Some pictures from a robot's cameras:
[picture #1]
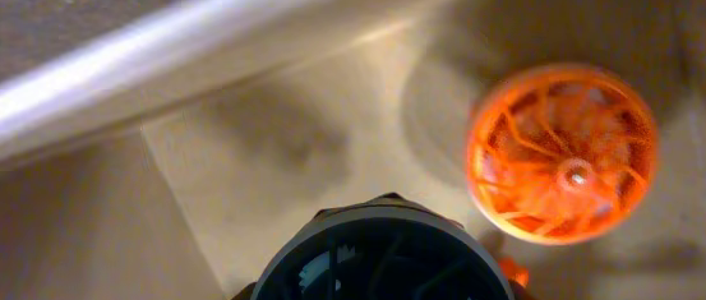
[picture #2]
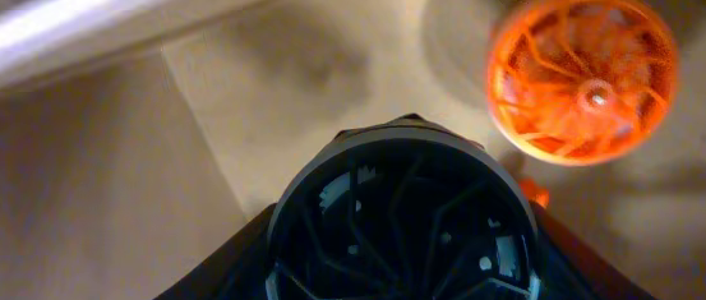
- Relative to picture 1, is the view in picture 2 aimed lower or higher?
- lower
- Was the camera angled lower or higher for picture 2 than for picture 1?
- lower
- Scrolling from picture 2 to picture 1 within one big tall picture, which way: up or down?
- up
